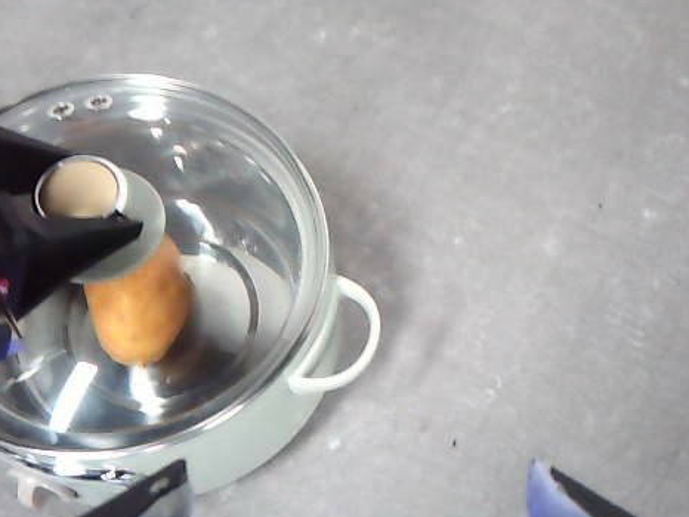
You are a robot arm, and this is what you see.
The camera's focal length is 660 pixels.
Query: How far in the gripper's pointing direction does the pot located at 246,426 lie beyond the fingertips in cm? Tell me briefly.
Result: Around 21cm to go.
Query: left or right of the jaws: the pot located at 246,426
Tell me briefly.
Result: My answer: left.
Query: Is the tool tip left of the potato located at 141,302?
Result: No
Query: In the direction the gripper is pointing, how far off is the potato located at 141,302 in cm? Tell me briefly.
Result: About 27cm along the axis.
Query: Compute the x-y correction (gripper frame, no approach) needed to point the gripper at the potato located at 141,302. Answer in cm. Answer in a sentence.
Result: The gripper should go 13cm left and 5cm down.
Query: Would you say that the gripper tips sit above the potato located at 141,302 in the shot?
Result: No.
